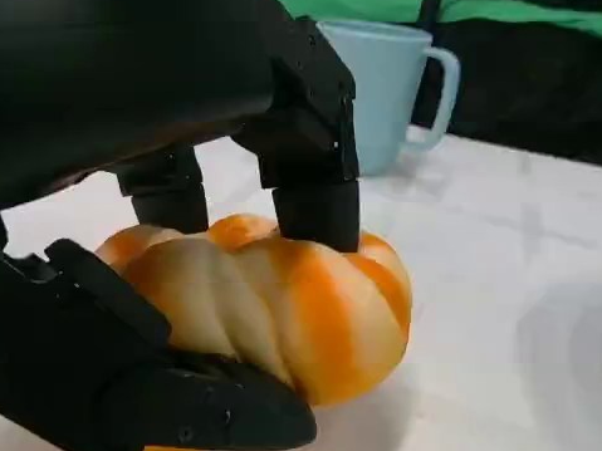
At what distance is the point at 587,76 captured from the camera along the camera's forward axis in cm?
63.6

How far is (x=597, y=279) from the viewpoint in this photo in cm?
27.7

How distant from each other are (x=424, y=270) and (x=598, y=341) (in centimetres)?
8.5

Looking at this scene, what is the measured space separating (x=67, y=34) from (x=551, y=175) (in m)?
0.438

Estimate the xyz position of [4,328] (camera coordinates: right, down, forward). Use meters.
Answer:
(-0.046, 0.016, 0.074)

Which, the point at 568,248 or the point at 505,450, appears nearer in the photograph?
the point at 505,450

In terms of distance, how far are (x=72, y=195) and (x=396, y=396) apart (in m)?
0.221

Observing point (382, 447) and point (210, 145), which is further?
point (210, 145)

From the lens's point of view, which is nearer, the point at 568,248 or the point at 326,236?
the point at 326,236

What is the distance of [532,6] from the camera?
0.738 meters

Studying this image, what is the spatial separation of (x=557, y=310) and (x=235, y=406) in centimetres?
20.2

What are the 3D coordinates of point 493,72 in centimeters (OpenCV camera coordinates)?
(25.4, -20.4, 67.0)

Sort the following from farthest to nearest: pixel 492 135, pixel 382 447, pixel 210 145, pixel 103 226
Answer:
1. pixel 492 135
2. pixel 210 145
3. pixel 103 226
4. pixel 382 447

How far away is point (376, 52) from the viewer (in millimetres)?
314

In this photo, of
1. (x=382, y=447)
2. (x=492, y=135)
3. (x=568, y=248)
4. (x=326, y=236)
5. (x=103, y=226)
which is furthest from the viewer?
(x=492, y=135)

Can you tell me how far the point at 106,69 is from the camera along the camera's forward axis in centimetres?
6.4

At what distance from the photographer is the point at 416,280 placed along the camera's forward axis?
254 millimetres

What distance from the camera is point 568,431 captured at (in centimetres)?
17.6

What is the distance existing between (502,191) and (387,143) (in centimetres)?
9.8

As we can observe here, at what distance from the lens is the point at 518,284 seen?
262 millimetres

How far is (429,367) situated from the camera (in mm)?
198

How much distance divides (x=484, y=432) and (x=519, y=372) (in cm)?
4.1

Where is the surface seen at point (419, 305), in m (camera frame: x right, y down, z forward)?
(0.055, 0.038, 0.235)
